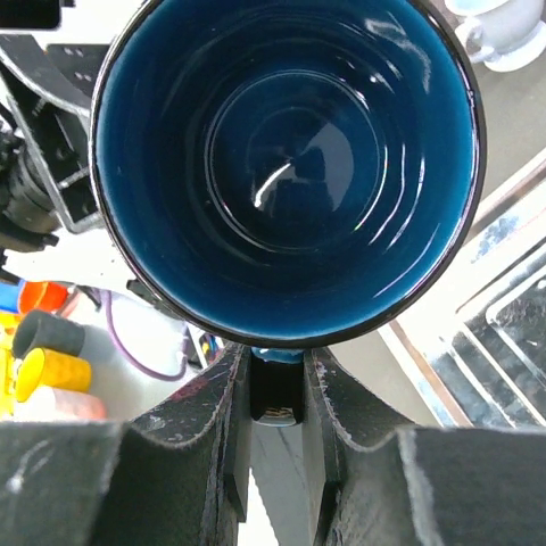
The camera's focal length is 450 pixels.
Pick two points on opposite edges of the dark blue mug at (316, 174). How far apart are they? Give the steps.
Actual span ~ 9.1 cm
Edge pixels: (92, 174), (482, 174)
Span in the image = 482 - 92 = 390 px
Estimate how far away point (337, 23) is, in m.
0.11
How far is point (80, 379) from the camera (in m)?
0.73
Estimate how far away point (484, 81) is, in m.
0.49
